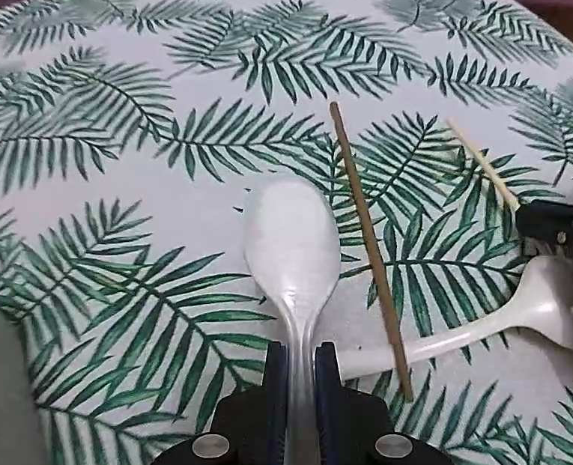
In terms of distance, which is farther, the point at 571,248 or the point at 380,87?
the point at 380,87

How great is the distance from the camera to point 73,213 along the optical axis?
25.6cm

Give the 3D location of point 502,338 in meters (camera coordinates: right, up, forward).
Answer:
(0.109, -0.054, 0.211)

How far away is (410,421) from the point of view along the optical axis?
0.19 meters

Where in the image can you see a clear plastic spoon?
(293, 235)

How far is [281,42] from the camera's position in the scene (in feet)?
1.23

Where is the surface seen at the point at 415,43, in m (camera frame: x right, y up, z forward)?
(0.115, 0.171, 0.380)

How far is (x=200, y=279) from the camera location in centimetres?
23.1

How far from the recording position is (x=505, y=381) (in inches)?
7.73

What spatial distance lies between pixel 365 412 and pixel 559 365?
16.7 centimetres

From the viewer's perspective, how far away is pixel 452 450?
6.99 inches

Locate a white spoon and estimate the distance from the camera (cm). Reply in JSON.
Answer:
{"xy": [520, 314], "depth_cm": 20.3}

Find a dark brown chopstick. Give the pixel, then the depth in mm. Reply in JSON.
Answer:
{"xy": [371, 250], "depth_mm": 243}

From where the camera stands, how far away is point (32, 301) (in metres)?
0.22

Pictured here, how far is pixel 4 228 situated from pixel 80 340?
0.10 metres

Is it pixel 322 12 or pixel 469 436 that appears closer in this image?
pixel 469 436

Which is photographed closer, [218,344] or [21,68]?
[218,344]

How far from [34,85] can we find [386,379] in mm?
359

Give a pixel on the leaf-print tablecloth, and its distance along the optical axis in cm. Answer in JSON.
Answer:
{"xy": [123, 153], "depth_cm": 28.8}

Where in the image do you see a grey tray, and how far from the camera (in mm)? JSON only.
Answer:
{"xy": [4, 370], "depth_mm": 166}

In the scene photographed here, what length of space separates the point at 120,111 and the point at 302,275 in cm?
22.6

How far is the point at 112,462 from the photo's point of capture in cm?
17.3
